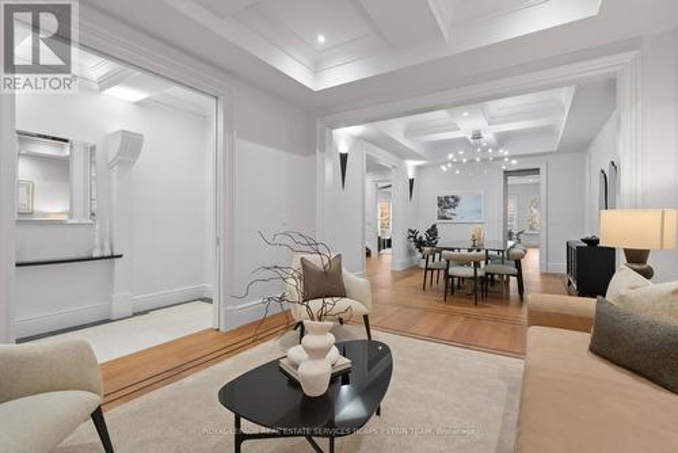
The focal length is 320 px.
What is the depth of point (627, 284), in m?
1.832
